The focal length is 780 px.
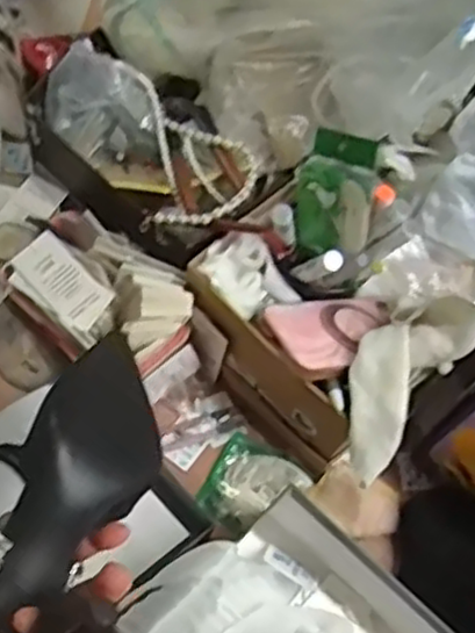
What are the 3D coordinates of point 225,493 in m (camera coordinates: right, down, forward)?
(-0.010, 0.149, 0.652)

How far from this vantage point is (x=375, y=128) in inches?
26.12

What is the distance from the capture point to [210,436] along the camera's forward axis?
680 millimetres

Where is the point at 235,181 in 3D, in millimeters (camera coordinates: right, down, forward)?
(-6, -105, 681)

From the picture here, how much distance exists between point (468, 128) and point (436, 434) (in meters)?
0.240

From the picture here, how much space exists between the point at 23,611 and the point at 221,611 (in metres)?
0.252

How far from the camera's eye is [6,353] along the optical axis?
682 millimetres

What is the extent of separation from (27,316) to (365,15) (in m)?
0.357

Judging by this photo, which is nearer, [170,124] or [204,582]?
[204,582]

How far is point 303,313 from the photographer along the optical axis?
2.074ft

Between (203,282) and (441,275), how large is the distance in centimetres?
19.4

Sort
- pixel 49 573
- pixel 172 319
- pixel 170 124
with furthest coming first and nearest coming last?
pixel 170 124 → pixel 172 319 → pixel 49 573

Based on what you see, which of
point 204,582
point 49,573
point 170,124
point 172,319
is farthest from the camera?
point 170,124

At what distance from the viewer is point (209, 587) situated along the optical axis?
52.9cm

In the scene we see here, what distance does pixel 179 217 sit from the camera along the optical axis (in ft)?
2.103

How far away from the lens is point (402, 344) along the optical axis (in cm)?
59.0

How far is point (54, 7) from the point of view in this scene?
885mm

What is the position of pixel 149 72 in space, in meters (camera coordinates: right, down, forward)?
(-0.081, -0.206, 0.727)

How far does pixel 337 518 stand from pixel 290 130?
31.3 cm

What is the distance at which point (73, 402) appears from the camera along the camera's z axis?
0.403m

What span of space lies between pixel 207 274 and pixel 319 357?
0.362 feet

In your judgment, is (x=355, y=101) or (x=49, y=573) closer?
(x=49, y=573)
